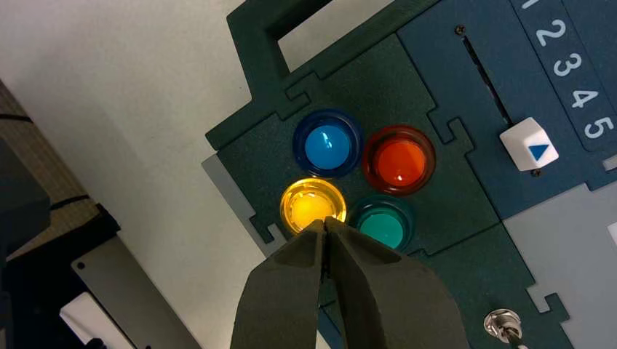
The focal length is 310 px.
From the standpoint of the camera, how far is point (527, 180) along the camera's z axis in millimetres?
138

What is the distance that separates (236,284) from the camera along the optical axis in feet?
0.904

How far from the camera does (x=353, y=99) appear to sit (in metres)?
0.140

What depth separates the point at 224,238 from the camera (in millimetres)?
266

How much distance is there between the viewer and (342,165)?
14.3 centimetres

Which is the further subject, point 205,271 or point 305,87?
point 205,271

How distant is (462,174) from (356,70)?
68 mm

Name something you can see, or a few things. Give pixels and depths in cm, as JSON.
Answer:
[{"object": "blue button", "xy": [327, 143], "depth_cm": 13.8}, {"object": "green button", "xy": [383, 225], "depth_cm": 14.4}, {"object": "lit yellow button", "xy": [311, 203], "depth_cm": 14.8}, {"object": "white slider", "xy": [530, 143], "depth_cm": 12.1}, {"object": "red button", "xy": [399, 160], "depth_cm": 13.6}]

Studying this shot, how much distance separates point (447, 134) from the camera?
138mm

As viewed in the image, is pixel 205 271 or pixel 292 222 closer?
pixel 292 222

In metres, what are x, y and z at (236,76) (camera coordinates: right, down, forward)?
(-0.051, -0.075, 0.231)

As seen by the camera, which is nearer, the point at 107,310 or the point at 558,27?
the point at 558,27

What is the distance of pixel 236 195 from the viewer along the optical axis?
0.159m

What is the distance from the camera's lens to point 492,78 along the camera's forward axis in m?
0.130

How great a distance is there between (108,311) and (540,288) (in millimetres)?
476

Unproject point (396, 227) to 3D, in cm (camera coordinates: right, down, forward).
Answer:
(4.3, 2.4, 14.3)

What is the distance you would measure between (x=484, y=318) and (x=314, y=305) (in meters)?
0.132

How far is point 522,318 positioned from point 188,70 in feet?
0.861
